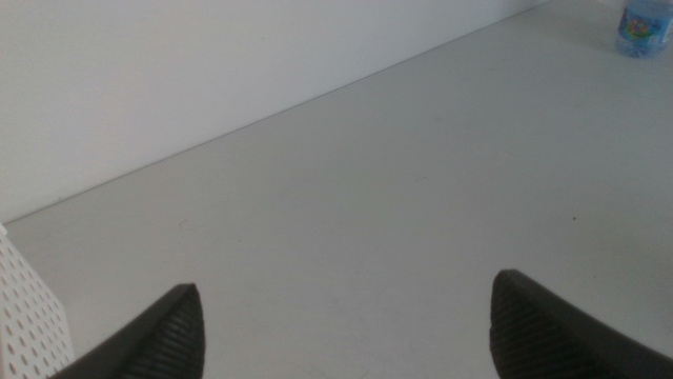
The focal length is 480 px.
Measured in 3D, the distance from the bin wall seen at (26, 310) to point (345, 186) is 32.2 centimeters.
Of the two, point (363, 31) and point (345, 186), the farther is point (363, 31).
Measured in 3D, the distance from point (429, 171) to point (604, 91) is 25.7 centimeters.
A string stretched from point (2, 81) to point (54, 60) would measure 5.2 centimeters.
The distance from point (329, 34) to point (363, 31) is 5.1 centimeters.
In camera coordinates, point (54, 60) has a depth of 48.3 centimeters.
